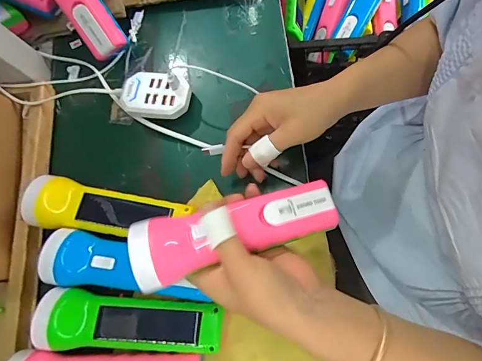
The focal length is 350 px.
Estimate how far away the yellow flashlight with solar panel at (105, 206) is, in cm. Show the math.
Edge pixels: (22, 193), (190, 212)
Real size ≈ 17.1 cm
Size in the image = √((190 - 22)² + (212 - 193)²) = 169 px
Distance = focal length × real size / size in the image = 350 × 17.1 / 169 = 35.4 cm
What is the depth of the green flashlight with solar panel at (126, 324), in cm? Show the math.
Edge pixels: (31, 319), (222, 322)
Real size ≈ 17.5 cm
Size in the image = √((222 - 31)² + (322 - 319)²) = 191 px
Distance = focal length × real size / size in the image = 350 × 17.5 / 191 = 32.1 cm
